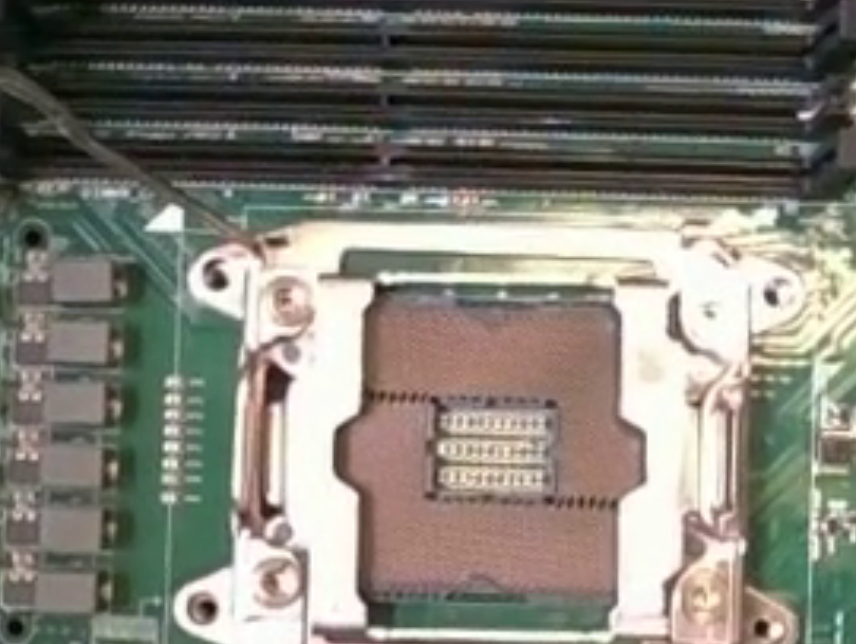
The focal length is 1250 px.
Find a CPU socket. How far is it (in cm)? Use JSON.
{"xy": [489, 464], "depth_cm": 21.0}
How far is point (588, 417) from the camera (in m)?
0.209
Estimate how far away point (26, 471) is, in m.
0.212
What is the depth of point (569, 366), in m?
0.209
